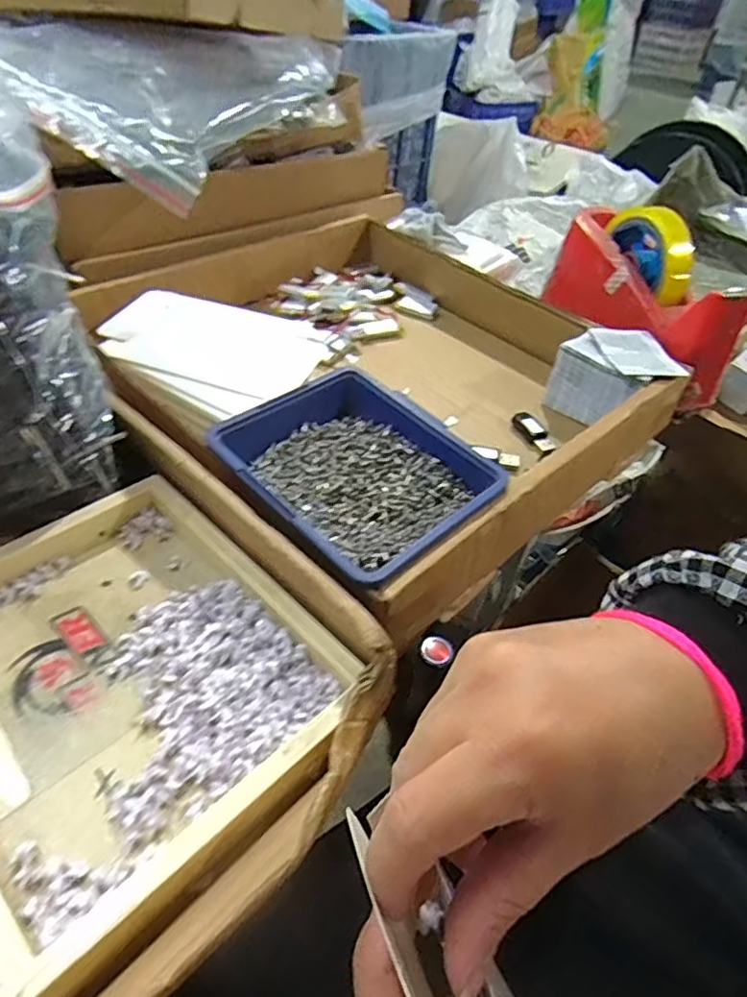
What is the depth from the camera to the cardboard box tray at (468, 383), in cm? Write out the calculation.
Opposite edges: (78, 288), (438, 618)
True span across the view ≈ 39.7 cm
Span in the image = √((438 - 78)² + (618 - 288)²) = 488 px
Focal length ≈ 600 px
Distance from the camera = focal length · true span / span in the image = 600 · 39.7 / 488 = 48.8 cm
